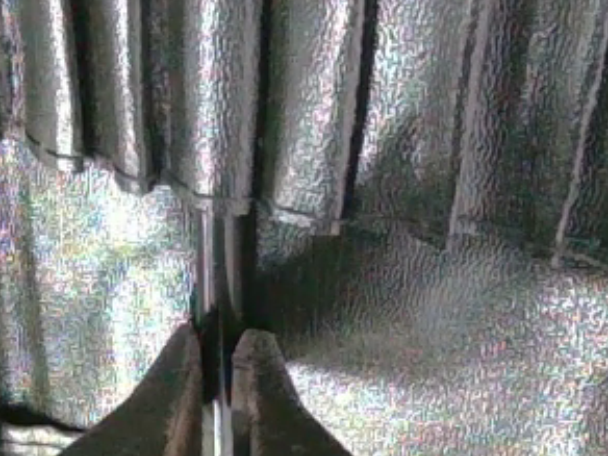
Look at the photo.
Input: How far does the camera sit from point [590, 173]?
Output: about 11.6 centimeters
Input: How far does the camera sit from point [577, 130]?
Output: about 11.3 centimeters
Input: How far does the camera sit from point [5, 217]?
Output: about 14.8 centimeters
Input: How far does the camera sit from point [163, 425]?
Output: about 9.8 centimeters
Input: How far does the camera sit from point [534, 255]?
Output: about 12.3 centimeters
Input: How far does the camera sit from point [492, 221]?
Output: about 12.2 centimeters
